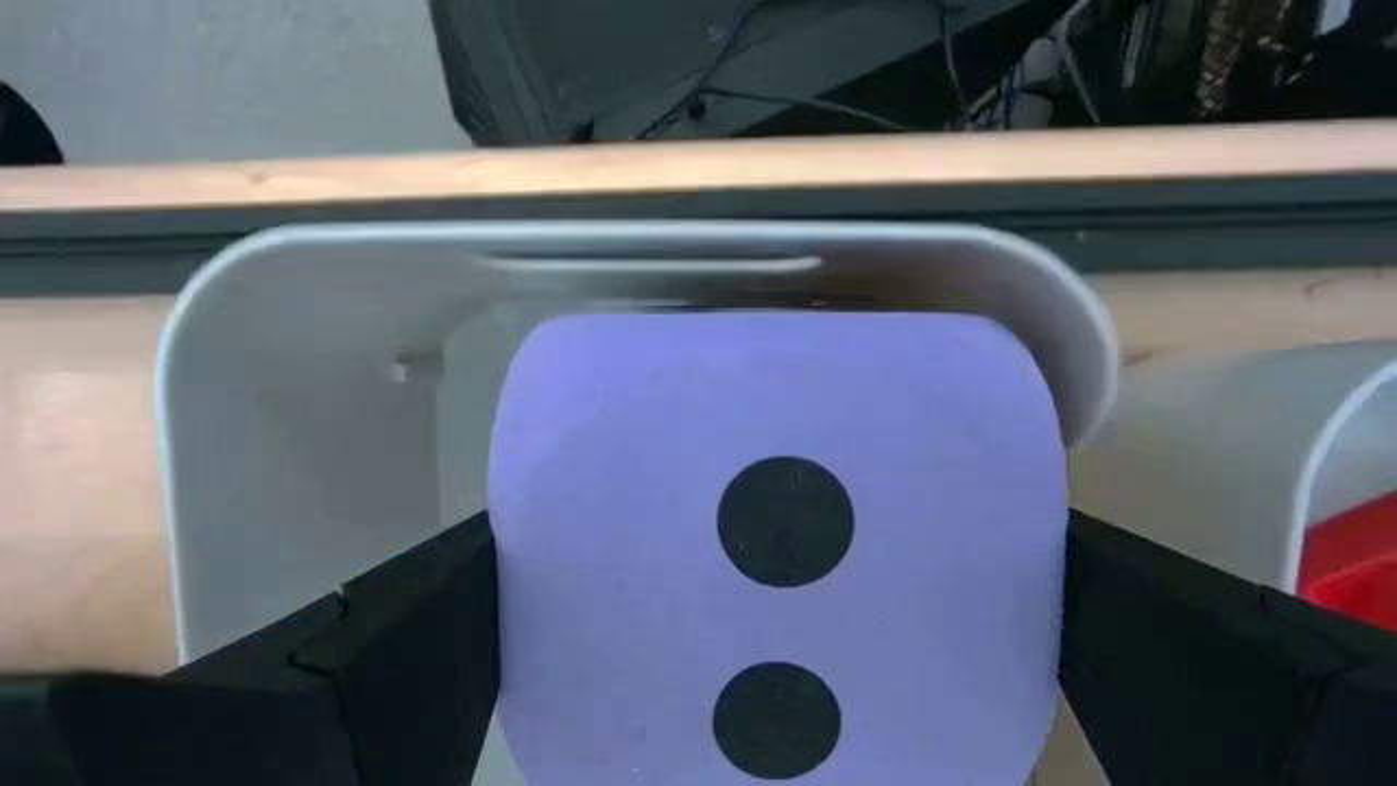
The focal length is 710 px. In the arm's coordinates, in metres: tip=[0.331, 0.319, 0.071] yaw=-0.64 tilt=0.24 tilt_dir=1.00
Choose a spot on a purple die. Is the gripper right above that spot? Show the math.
Purple die: at (775, 549)
Spot straight below the gripper: (769, 523)
Error right in the image ≈ -0.001 m
Error up in the image ≈ 0.003 m
Image right, in the arm's axes = (cos(yaw), sin(yaw)) = (cos(-0.64), sin(-0.64)) = (0.802, -0.597)
Image up, in the arm's axes = (-sin(yaw), cos(yaw)) = (0.597, 0.802)
Move = error right · image right + error up · image up = -0.001 · (0.802, -0.597) + 0.003 · (0.597, 0.802) = (0.001, 0.003) m
Goal = tip + move = (0.331, 0.319) + (0.001, 0.003) = (0.332, 0.322) m
Distance to move = √(0.001² + 0.003²) = 0.003 m
Lined up (within 0.02 m)? 0.003 < 0.02, so yes
